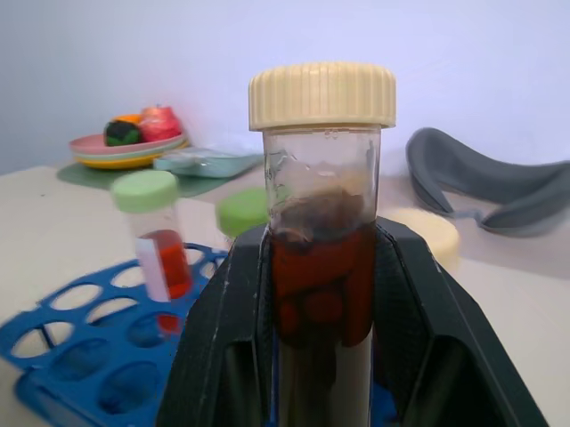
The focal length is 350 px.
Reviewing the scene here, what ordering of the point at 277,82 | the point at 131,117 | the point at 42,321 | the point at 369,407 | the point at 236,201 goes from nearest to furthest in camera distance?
the point at 277,82, the point at 369,407, the point at 236,201, the point at 42,321, the point at 131,117

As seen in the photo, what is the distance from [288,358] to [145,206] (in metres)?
0.13

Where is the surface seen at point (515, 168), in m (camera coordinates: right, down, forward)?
(0.271, -0.050, 0.407)

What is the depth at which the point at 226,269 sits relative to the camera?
70mm

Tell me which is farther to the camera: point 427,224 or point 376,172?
point 427,224

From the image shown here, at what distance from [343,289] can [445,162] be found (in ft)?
1.39

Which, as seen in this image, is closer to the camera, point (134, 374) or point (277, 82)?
point (277, 82)

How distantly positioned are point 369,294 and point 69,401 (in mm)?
148

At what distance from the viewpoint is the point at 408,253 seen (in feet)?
0.23

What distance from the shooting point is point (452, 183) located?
44.5cm

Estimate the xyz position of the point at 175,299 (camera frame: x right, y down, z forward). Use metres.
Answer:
(-0.066, 0.053, 0.211)

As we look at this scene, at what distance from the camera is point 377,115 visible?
0.229 ft

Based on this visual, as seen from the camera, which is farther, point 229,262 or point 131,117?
point 131,117

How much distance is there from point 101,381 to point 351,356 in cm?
13.4

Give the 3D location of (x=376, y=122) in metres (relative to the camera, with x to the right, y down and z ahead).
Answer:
(0.019, -0.018, 0.070)

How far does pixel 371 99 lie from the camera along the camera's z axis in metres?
0.07

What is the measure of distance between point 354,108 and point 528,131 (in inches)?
18.04

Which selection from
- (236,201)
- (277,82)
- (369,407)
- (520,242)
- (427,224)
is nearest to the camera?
(277,82)

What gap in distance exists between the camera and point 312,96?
6.6cm

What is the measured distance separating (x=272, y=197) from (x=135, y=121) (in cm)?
70.4

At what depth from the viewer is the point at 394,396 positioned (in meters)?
0.07

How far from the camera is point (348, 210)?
0.236ft

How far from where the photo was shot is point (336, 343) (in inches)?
3.05
